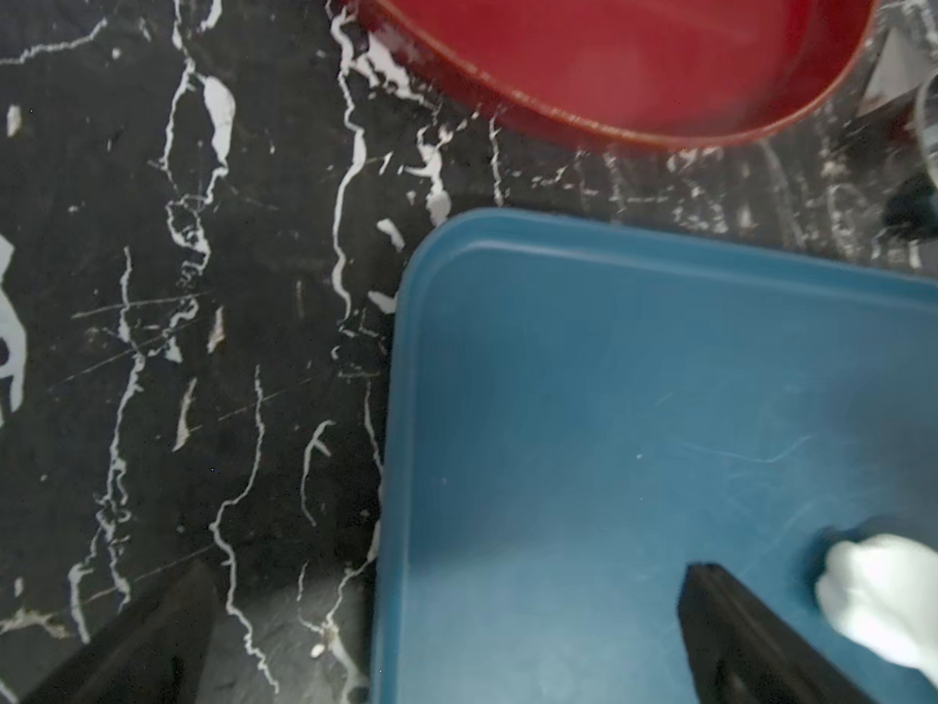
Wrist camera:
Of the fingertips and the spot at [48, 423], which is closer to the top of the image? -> The spot at [48, 423] is nearer the top of the image than the fingertips.
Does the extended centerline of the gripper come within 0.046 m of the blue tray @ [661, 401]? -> No
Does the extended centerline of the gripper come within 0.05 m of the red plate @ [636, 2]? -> No
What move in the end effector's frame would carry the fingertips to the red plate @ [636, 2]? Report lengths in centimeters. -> In the tool frame, the offset from the fingertips to the red plate @ [636, 2] is 8.0 cm right, 9.7 cm up and 18.8 cm forward.
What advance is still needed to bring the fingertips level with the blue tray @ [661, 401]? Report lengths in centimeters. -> The blue tray @ [661, 401]: 8.7 cm.
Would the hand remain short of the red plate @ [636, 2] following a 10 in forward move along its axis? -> No
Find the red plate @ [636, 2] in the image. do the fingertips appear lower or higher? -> In the image, the fingertips appear lower than the red plate @ [636, 2].
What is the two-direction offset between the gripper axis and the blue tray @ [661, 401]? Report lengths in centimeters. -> It's 7.6 cm right and 2.5 cm down in the gripper's frame.
